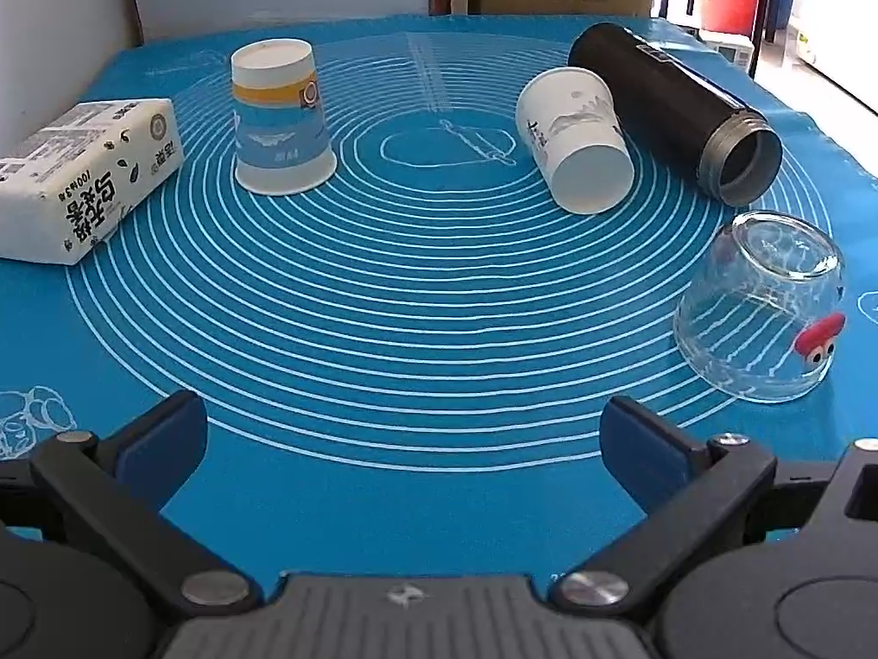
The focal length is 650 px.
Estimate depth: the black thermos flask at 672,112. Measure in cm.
Looks like 38 cm.

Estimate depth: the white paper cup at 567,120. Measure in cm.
Looks like 36 cm.

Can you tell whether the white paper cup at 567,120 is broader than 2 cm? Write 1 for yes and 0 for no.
1

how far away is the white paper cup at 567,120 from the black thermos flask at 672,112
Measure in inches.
Roughly 3 in.

